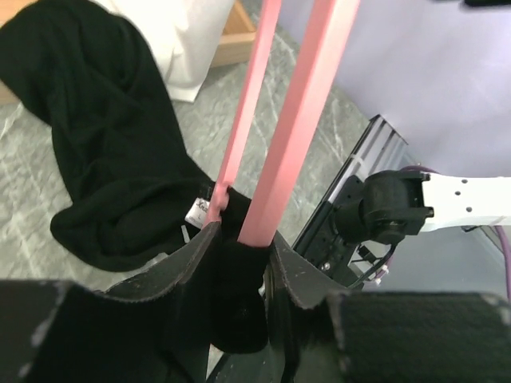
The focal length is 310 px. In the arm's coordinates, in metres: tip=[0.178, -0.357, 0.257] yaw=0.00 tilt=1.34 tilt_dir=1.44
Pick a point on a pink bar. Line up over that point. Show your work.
Pink bar: pixel (332, 17)
Spot straight below the gripper: (146, 287)
Offset right in the image: about -0.020 m, after correcting for the viewing angle (in raw pixels, the point is right of the landing spot)
Offset up in the image: about 0.028 m
Image right, in the arm's axes = (cos(yaw), sin(yaw)) = (cos(0.00), sin(0.00)) = (1.000, 0.000)
Image up, in the arm's axes = (-sin(yaw), cos(yaw)) = (0.000, 1.000)
Move = offset right * image right + offset up * image up = -0.020 * (1.000, 0.000) + 0.028 * (0.000, 1.000) = (-0.020, 0.028) m
Goal = tip + move = (0.178, -0.357) + (-0.020, 0.028) = (0.158, -0.329) m
Length of the move = sqrt((-0.020)^2 + 0.028^2) = 0.034 m
Lined up before the move (within 0.02 m)? 0.034 >= 0.02, so no
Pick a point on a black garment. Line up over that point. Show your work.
Black garment: pixel (78, 65)
Spot straight below the gripper: (146, 287)
Offset right in the image: about -0.113 m
Offset up in the image: about 0.205 m
Image right, in the arm's axes = (cos(yaw), sin(yaw)) = (cos(0.00), sin(0.00)) = (1.000, 0.000)
Image up, in the arm's axes = (-sin(yaw), cos(yaw)) = (0.000, 1.000)
Move = offset right * image right + offset up * image up = -0.113 * (1.000, 0.000) + 0.205 * (0.000, 1.000) = (-0.113, 0.205) m
Goal = tip + move = (0.178, -0.357) + (-0.113, 0.205) = (0.065, -0.152) m
Length of the move = sqrt((-0.113)^2 + 0.205^2) = 0.234 m
Lined up before the move (within 0.02 m)? 0.234 >= 0.02, so no
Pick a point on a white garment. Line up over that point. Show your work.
White garment: pixel (181, 29)
Spot straight below the gripper: (146, 287)
Offset right in the image: about -0.020 m, after correcting for the viewing angle (in raw pixels, the point is right of the landing spot)
Offset up in the image: about 0.288 m
Image right, in the arm's axes = (cos(yaw), sin(yaw)) = (cos(0.00), sin(0.00)) = (1.000, 0.000)
Image up, in the arm's axes = (-sin(yaw), cos(yaw)) = (0.000, 1.000)
Move = offset right * image right + offset up * image up = -0.020 * (1.000, 0.000) + 0.288 * (0.000, 1.000) = (-0.020, 0.288) m
Goal = tip + move = (0.178, -0.357) + (-0.020, 0.288) = (0.158, -0.069) m
Length of the move = sqrt((-0.020)^2 + 0.288^2) = 0.289 m
Lined up before the move (within 0.02 m)? 0.289 >= 0.02, so no
